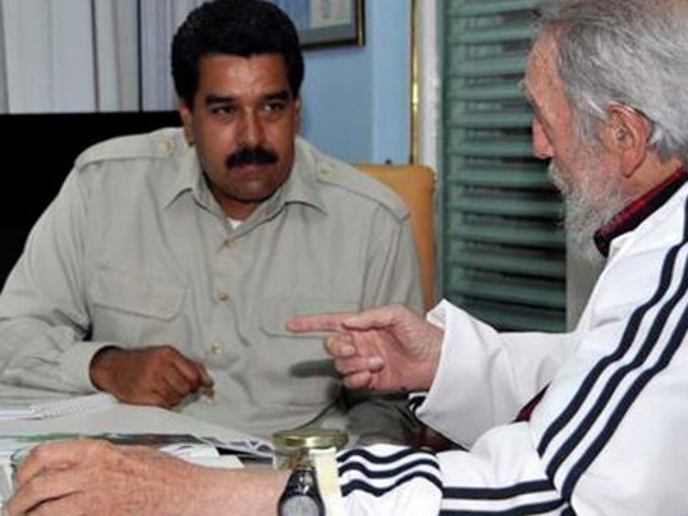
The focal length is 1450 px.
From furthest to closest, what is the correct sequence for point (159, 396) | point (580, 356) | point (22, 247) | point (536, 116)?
point (22, 247), point (159, 396), point (536, 116), point (580, 356)

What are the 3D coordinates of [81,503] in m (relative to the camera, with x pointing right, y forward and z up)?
(-0.28, 1.53, -0.26)

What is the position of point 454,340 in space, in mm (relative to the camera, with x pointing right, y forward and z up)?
(163, 2135, -122)

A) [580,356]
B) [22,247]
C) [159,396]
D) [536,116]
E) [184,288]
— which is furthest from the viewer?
[22,247]

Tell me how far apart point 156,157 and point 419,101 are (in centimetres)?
117

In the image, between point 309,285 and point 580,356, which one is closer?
point 580,356

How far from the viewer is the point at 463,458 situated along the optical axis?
60.1 inches

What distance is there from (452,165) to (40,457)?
2522 millimetres

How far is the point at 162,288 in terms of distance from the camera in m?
2.83

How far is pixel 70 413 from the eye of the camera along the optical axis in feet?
7.57

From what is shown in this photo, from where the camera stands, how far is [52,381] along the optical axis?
2557 millimetres

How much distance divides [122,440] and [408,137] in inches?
84.7

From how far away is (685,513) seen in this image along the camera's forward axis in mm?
1435

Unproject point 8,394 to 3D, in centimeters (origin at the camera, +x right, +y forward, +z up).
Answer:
(-58, 250, -24)

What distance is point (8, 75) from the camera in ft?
13.4

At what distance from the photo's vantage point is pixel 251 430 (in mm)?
2703

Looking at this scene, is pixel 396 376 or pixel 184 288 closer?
pixel 396 376

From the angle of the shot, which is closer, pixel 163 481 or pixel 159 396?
pixel 163 481

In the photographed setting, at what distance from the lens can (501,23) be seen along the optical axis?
148 inches

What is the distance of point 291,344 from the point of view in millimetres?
2787

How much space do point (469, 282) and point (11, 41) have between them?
4.74 feet

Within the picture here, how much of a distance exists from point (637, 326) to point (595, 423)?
0.12 m

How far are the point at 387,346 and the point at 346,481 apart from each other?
668 millimetres
